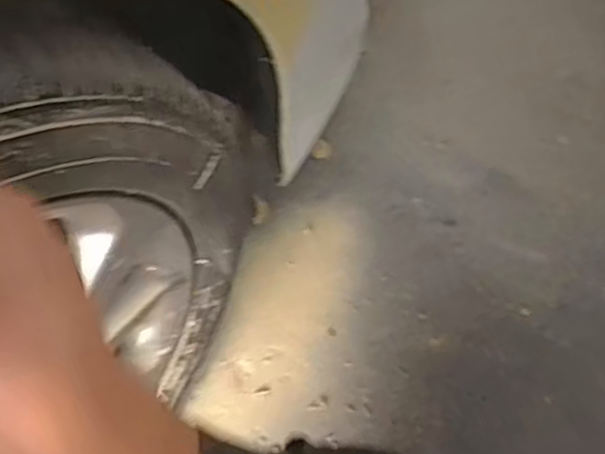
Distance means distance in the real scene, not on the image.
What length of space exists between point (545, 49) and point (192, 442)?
901 mm

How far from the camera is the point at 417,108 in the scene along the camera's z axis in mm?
976

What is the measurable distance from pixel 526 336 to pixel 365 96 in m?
0.397

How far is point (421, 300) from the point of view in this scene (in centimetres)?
88.3

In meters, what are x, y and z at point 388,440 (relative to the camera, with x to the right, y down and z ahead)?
(0.102, 0.252, 0.817)

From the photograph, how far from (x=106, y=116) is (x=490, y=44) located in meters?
0.686

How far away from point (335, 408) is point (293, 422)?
5.2 centimetres

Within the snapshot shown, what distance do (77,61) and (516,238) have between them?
0.663 meters

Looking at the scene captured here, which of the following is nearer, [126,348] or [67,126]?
[67,126]

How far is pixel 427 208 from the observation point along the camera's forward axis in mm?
941

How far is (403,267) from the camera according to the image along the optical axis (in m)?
0.907

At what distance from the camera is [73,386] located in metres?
0.188

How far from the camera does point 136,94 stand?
17.27 inches

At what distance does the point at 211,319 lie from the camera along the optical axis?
2.364 ft

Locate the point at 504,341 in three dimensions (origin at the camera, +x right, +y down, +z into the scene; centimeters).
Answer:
(25.2, 14.3, 85.3)

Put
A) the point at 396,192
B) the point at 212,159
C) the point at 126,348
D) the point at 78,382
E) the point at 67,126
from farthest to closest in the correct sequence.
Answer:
the point at 396,192, the point at 126,348, the point at 212,159, the point at 67,126, the point at 78,382

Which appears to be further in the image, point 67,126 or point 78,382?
point 67,126

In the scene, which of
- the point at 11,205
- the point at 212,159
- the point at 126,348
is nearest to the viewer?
the point at 11,205

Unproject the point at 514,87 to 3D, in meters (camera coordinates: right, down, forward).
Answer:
(0.296, -0.195, 0.957)

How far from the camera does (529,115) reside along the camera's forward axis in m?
0.956

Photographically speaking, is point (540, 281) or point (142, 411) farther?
point (540, 281)

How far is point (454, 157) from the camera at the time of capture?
37.74 inches

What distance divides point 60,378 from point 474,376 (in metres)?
0.719
